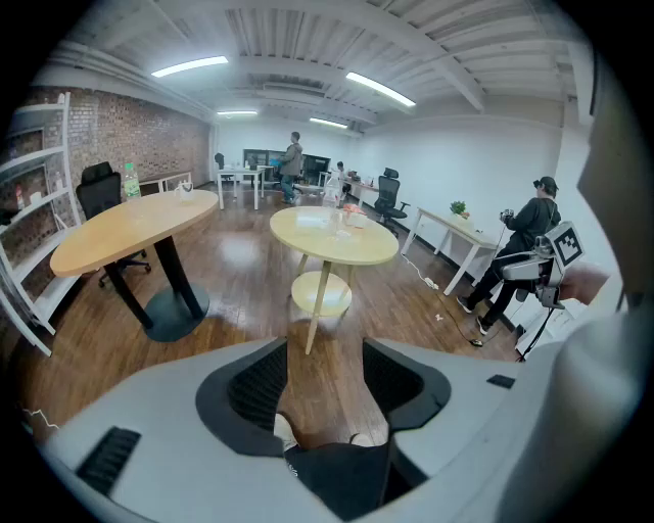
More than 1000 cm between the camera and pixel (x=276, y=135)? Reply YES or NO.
NO.
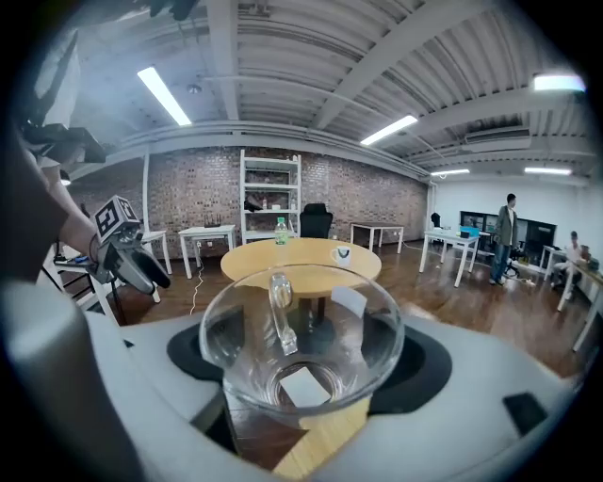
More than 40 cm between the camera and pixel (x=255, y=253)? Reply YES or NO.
YES.
